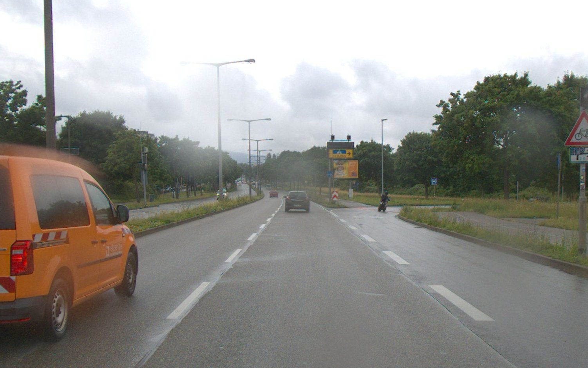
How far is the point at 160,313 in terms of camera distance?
7.69 meters

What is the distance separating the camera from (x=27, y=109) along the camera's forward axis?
2315 inches

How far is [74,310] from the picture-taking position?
7.85 metres

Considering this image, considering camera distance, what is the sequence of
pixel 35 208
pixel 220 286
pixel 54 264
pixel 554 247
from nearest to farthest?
pixel 35 208 < pixel 54 264 < pixel 220 286 < pixel 554 247

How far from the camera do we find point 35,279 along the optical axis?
580cm

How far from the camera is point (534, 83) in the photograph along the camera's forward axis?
187ft

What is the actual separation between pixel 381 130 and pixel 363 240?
50.3 metres

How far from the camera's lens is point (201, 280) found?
10271 millimetres

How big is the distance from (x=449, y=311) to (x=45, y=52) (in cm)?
1129

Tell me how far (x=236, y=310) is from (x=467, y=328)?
2778 mm

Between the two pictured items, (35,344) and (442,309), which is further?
(442,309)

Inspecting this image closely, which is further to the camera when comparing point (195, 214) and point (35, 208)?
point (195, 214)

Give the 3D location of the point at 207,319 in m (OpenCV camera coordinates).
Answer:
(-1.00, 1.49, 7.34)

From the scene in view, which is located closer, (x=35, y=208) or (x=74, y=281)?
(x=35, y=208)

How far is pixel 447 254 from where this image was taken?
15.1 meters

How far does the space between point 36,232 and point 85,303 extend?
2.69m

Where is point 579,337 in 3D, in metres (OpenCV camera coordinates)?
(2.99, 1.53, 6.54)

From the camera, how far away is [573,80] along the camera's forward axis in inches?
2619

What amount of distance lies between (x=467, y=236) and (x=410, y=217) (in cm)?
1164

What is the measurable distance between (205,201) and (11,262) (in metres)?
30.6

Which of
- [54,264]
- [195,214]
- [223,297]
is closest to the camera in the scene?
[54,264]

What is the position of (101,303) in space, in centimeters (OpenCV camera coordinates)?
(-233, 138, 777)

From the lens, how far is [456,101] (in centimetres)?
6141
